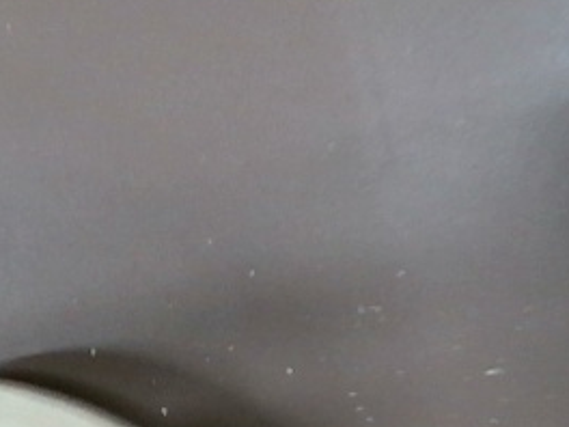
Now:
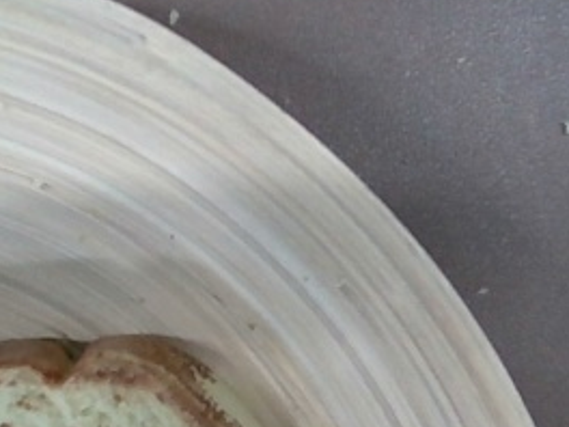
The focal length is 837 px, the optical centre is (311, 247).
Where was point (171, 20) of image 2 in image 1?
[92, 353]
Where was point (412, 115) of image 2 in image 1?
[213, 378]
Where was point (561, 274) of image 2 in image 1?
out of view
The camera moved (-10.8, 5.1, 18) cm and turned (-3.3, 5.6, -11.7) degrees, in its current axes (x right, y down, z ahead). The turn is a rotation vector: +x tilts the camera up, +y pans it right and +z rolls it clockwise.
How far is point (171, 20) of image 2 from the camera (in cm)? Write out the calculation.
Match in image 1: (92, 353)
Lens distortion: small
Corrected for the turn = (92, 353) rotated by (3.3, -5.6, 11.7) degrees = (-9, 251)
Parallax in y = 251 - 20 = 231 px
Pixels from centre = 251 - 247 = 4 px
Depth = (focal length × move down - pixels from centre × move ahead) / parallax = (837 × 5.1 - 4 × 18) / 231 = (4268.7 - 72) / 231 = 4196.7 / 231 = 18.2 cm
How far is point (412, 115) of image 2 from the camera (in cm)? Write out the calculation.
Match in image 1: (213, 378)
Lens distortion: small
Corrected for the turn = (213, 378) rotated by (3.3, -5.6, 11.7) degrees = (110, 300)
Parallax in x = 110 - 412 = -302 px
Pixels from centre = 110 - 311 = -201 px
Depth = (focal length × move right - pixels from centre × move ahead) / parallax = (837 × (-10.8) - (-201) × 18) / (-302) = (-9039.6 - (-3618)) / (-302) = -5421.6 / (-302) = 18.0 cm
